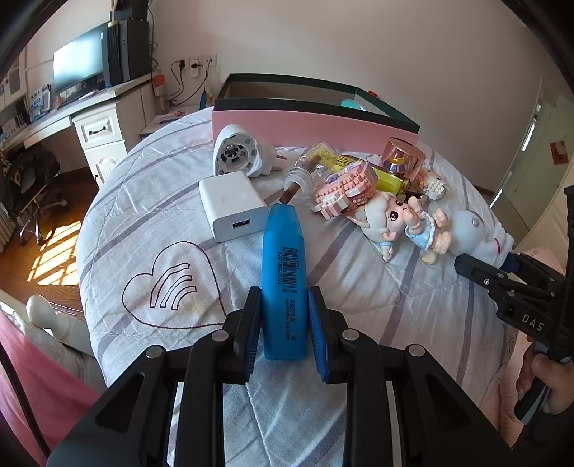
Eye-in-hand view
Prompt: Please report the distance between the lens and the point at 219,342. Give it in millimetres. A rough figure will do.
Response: Seen from the camera, the point at 219,342 lies at a depth of 71 mm.

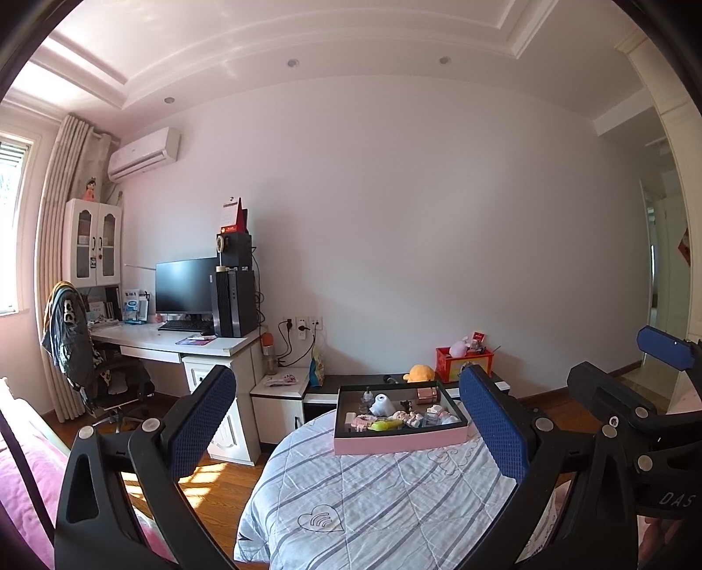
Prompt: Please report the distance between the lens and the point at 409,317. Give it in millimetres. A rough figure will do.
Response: Seen from the camera, the point at 409,317 lies at a depth of 1638 mm.

